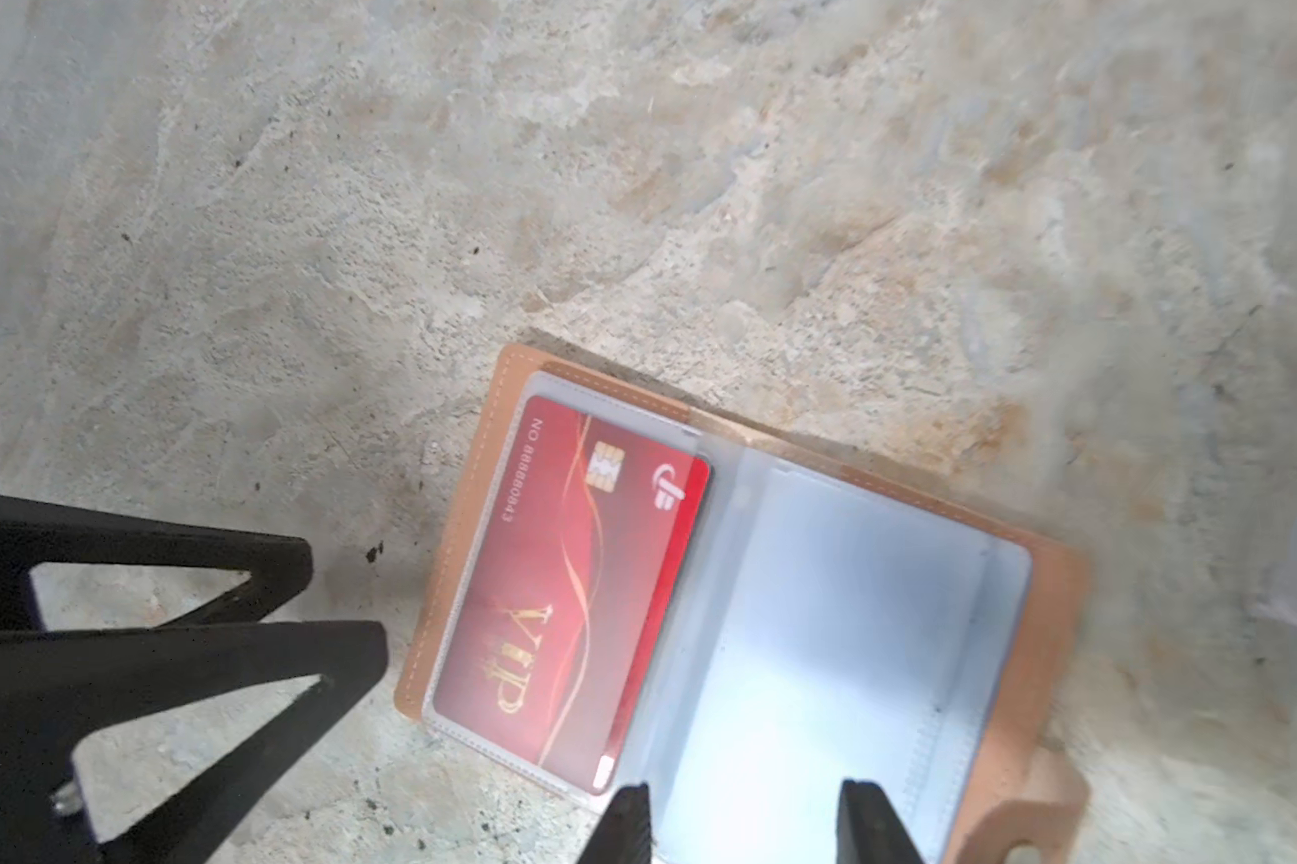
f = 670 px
- the red credit card at (587,532) camera distance (inches): 7.1
- longest extent of the red credit card at (587,532) (inches): 3.5
